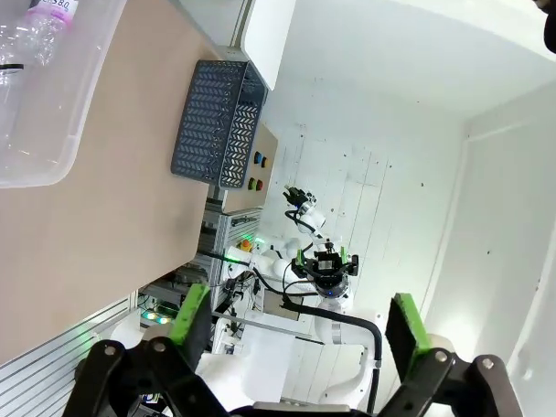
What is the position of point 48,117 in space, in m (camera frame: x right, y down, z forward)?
(-0.292, -0.117, 0.341)

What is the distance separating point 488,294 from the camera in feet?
7.43

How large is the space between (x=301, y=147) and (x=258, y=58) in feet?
8.03

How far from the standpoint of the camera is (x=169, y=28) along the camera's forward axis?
0.56 metres

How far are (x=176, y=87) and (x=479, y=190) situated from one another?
298.0 centimetres

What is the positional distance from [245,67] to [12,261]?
1.910 ft

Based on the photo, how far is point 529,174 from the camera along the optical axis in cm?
198.4

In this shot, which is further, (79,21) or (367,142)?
(367,142)

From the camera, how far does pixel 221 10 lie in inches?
38.24

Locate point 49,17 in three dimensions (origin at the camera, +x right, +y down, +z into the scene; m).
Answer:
(-0.282, -0.236, 0.289)

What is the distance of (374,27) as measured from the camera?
2.06m

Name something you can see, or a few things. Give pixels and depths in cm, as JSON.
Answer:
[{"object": "dark basket", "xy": [220, 126], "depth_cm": 70.0}, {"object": "bottle", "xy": [48, 11], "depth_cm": 28.3}]

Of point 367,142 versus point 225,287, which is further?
point 367,142

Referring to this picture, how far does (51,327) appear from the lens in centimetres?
41.5

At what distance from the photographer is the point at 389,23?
1942mm

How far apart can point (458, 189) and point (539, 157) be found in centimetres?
136.9

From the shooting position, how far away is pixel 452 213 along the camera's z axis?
3.29 m

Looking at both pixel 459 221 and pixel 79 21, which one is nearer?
pixel 79 21
